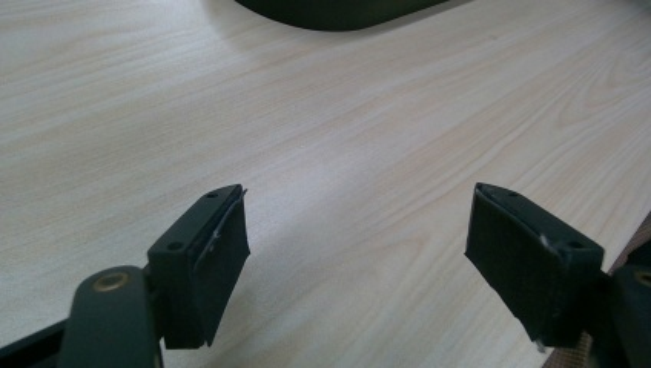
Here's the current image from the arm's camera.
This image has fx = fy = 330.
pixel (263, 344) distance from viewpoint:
5 inches
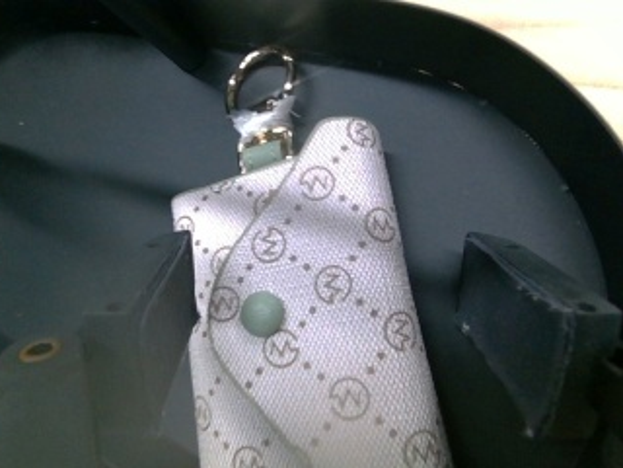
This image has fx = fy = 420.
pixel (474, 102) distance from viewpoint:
5 inches
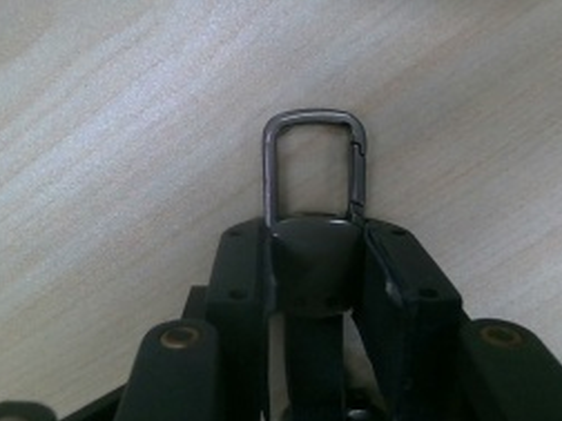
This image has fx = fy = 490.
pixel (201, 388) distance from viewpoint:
2 inches
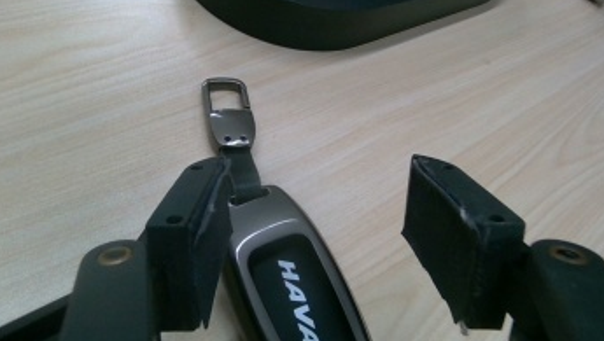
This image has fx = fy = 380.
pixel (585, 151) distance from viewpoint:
10 inches
